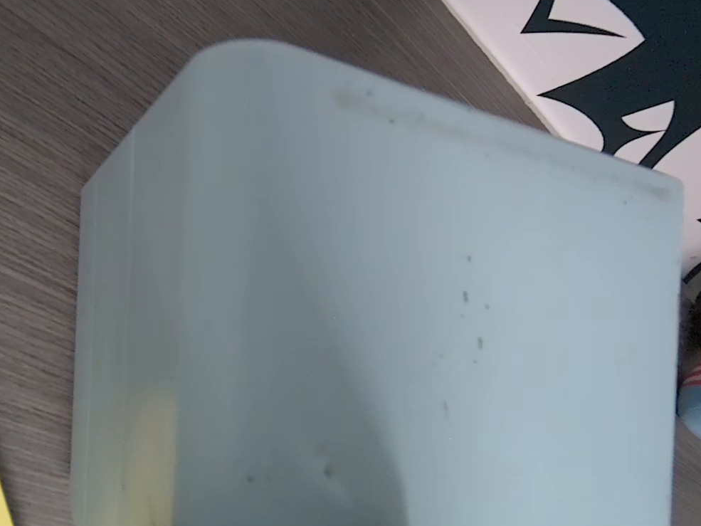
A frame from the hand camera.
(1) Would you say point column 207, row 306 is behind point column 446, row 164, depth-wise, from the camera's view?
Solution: No.
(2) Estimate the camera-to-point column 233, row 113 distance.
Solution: Around 7.6 centimetres.
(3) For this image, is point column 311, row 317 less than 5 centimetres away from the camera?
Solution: No.
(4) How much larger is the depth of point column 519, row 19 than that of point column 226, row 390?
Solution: Around 32.9 centimetres.
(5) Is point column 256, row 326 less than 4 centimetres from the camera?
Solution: No.
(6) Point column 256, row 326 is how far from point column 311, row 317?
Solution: Around 1.0 centimetres.
